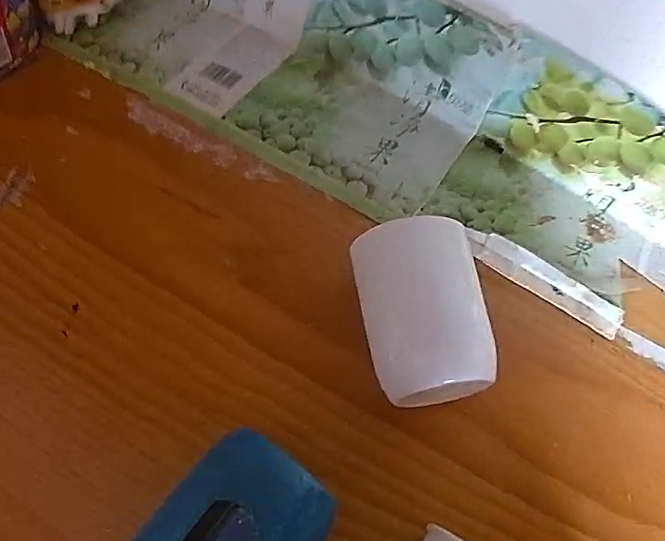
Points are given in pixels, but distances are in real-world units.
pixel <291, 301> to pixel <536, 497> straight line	18 centimetres
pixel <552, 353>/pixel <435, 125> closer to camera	pixel <552, 353>
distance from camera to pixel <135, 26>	43 centimetres
